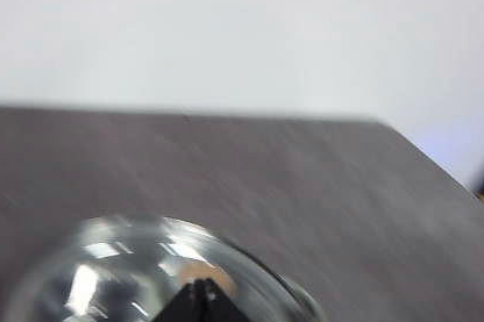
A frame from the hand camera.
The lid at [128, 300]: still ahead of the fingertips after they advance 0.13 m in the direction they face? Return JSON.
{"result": true}
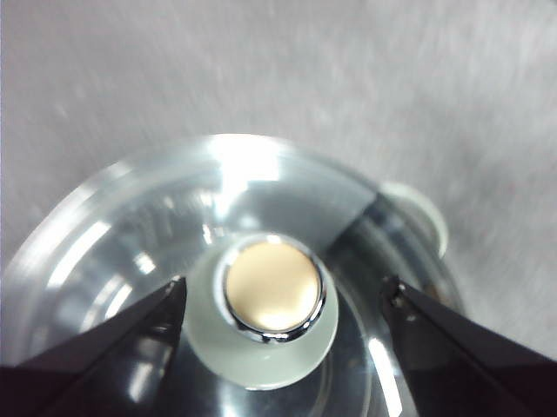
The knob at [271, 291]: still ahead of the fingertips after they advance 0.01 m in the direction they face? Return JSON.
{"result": true}
